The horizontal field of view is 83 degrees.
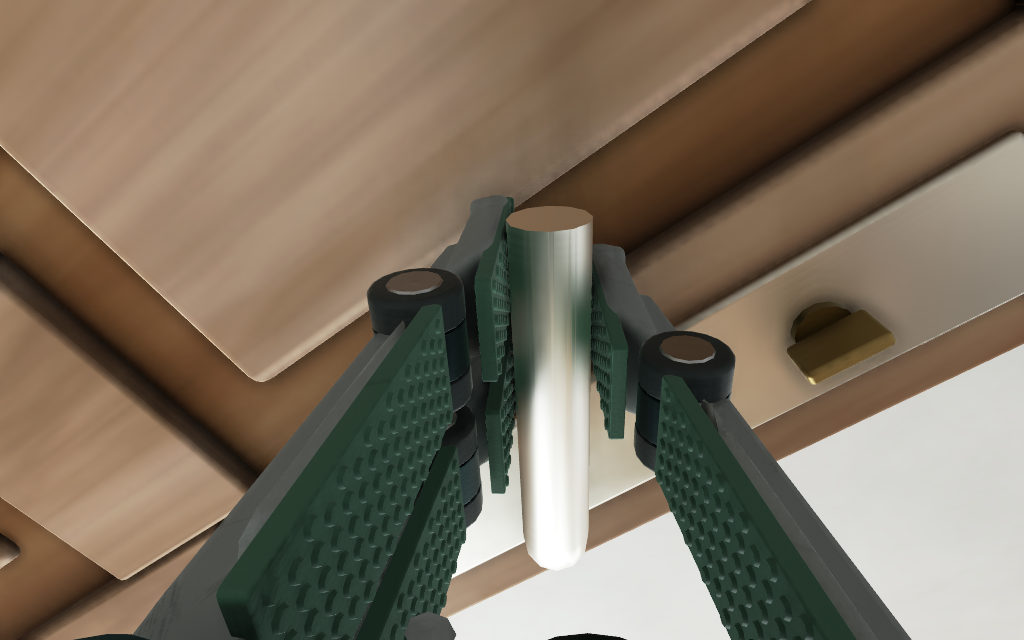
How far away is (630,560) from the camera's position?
0.477 meters

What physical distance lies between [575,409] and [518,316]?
1.32 inches

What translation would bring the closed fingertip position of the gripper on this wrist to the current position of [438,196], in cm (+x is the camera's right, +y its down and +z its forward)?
(-3.8, -4.1, 3.0)

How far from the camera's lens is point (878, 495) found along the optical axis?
446 mm

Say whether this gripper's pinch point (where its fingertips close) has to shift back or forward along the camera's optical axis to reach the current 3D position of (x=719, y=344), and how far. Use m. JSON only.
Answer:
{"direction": "back", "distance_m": 0.050}

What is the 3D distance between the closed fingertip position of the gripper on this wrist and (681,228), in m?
0.068

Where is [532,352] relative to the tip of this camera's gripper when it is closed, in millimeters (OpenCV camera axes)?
(-6, 11, -15)

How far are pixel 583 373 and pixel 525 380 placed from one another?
0.017m

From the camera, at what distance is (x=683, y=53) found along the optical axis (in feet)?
0.601

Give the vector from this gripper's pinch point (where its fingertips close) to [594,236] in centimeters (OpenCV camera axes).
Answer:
(1.9, -2.9, 4.4)

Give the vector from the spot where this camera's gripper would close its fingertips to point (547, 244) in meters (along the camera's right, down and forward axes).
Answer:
(-0.003, -0.017, -0.030)

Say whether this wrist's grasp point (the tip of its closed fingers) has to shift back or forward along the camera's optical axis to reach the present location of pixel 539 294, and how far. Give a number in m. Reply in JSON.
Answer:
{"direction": "back", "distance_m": 0.023}

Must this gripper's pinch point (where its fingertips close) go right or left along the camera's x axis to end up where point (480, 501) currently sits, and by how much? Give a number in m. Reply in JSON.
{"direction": "left", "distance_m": 0.019}

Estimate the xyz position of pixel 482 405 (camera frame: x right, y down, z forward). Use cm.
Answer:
(-0.8, 2.2, 15.2)

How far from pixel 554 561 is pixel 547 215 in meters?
0.117

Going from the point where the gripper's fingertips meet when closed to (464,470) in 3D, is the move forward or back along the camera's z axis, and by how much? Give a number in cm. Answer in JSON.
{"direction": "back", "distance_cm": 4.3}

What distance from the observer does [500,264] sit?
14.1 centimetres

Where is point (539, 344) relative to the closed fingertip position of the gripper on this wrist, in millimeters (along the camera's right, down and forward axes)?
(-4, 9, -16)

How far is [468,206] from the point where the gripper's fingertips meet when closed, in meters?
0.057

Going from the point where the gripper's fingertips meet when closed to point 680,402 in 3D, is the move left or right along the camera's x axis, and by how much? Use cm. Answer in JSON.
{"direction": "right", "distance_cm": 2.0}
